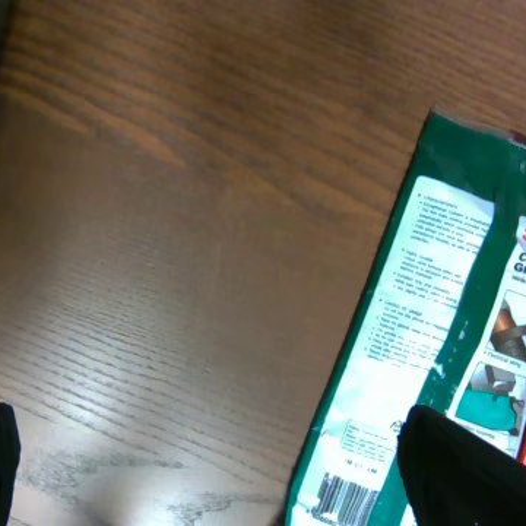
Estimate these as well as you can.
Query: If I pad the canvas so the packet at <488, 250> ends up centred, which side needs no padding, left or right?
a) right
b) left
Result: b
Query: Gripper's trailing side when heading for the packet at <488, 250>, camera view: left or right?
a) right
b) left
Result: b
